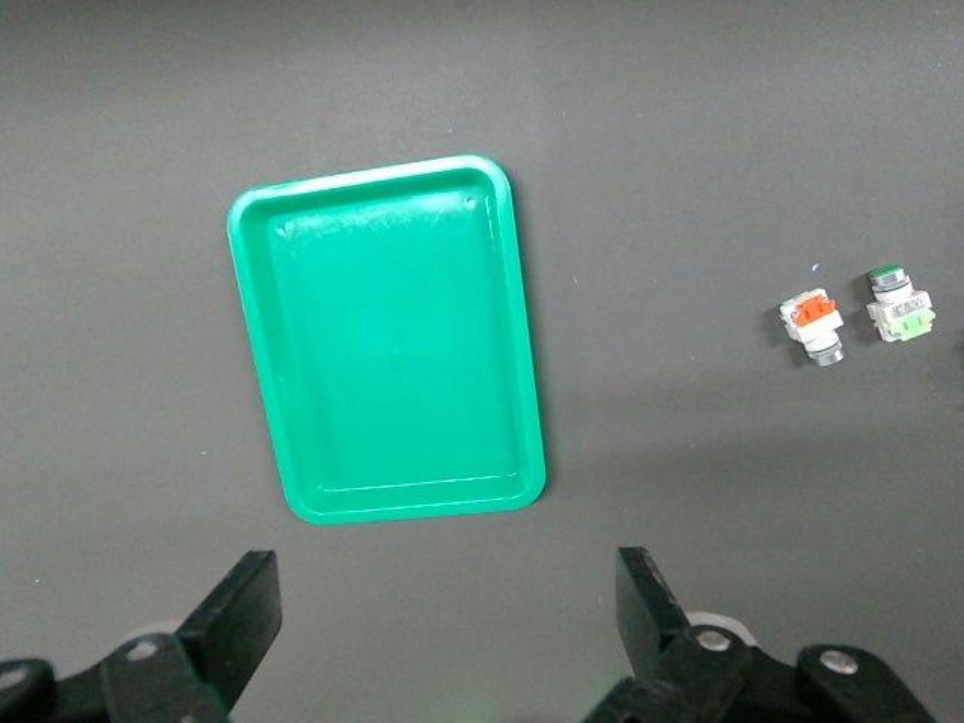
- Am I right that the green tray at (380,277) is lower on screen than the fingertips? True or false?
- false
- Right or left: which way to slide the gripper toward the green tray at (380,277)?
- left
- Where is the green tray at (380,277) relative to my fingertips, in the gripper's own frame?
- left by 3.6 inches / up by 4.5 inches / forward by 16.0 inches
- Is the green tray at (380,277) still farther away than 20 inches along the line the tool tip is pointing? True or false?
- false
